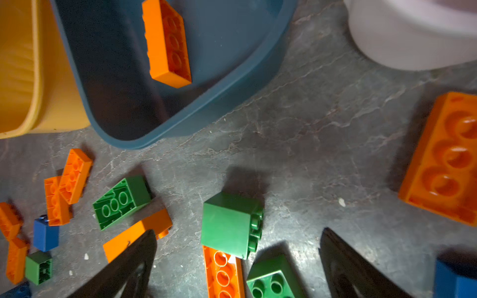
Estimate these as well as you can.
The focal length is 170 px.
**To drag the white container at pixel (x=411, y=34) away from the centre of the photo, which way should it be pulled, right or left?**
right

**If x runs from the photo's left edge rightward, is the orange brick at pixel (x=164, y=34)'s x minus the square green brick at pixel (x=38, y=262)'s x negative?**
no

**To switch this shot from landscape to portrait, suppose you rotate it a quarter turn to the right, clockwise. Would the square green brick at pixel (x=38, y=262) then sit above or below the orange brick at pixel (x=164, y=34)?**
above

